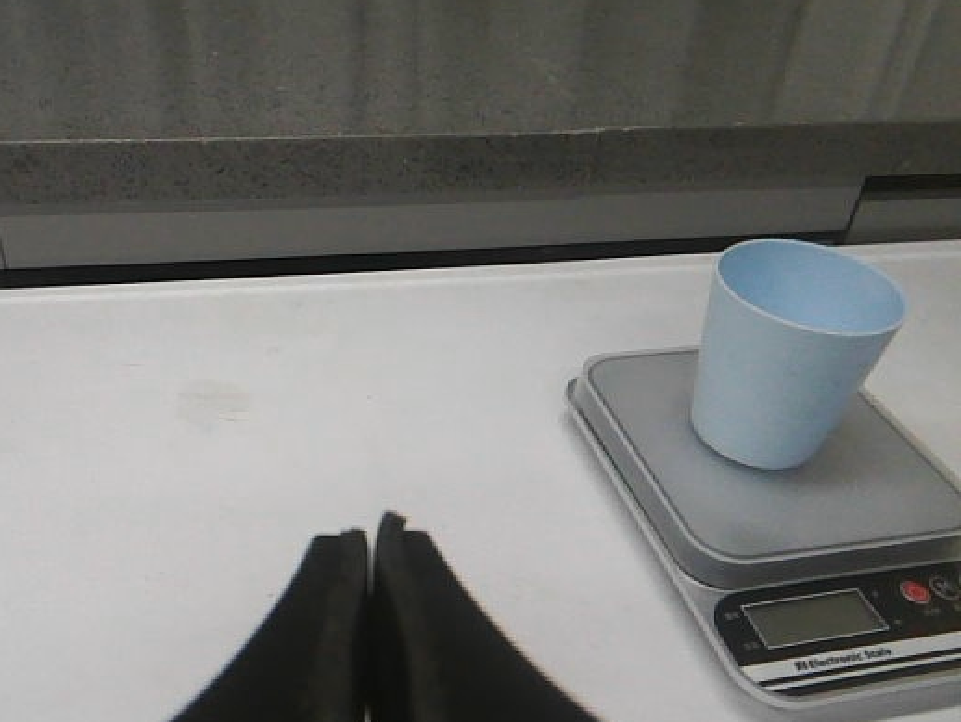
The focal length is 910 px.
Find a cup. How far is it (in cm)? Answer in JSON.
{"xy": [791, 359], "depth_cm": 36.7}
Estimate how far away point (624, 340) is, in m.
0.559
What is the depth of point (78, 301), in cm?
56.7
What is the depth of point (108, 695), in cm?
34.7
